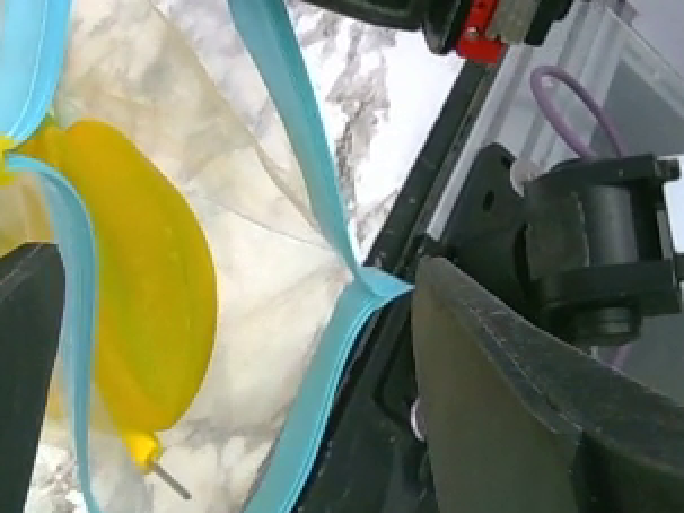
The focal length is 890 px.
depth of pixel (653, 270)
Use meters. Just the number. 0.413
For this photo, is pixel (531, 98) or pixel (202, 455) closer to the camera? pixel (202, 455)
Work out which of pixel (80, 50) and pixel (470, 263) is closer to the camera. pixel (80, 50)
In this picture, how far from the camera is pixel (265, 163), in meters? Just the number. 0.487
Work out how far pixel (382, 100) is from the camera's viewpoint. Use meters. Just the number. 0.549
